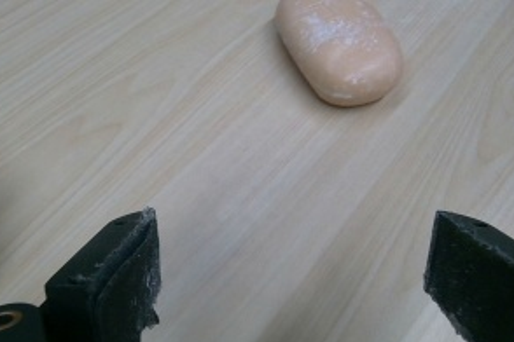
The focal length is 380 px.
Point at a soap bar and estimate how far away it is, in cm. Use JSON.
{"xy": [341, 44], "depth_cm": 19.5}
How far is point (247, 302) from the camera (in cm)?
16.1
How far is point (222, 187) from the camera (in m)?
0.19
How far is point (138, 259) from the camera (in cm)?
8.2
